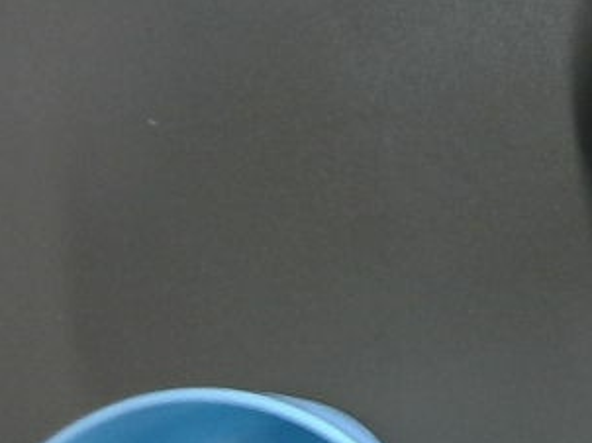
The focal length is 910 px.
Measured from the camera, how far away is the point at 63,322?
23.1cm

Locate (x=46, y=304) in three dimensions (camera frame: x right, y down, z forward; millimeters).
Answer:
(-60, 20, 232)

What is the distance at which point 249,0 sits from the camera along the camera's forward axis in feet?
0.76

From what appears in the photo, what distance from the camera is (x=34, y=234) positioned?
234mm

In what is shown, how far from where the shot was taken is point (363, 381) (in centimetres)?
21.8

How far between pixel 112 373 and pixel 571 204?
0.12 m

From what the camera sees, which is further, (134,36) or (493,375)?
(134,36)

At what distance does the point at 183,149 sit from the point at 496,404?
99 mm

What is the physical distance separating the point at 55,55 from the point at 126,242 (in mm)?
52

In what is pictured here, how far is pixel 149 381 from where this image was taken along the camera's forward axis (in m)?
0.23

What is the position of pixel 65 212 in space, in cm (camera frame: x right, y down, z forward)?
(-5.6, -0.2, 23.4)

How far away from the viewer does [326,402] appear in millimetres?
219

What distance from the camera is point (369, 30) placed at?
8.89 inches

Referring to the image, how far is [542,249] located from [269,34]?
87 millimetres

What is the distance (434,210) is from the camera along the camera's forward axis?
219 millimetres

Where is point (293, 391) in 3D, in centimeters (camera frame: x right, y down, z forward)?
(0.0, 4.0, 22.1)

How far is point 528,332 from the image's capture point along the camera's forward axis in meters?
0.21

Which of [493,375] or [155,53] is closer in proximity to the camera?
[493,375]

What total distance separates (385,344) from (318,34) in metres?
0.08

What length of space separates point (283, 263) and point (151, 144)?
4.5 cm
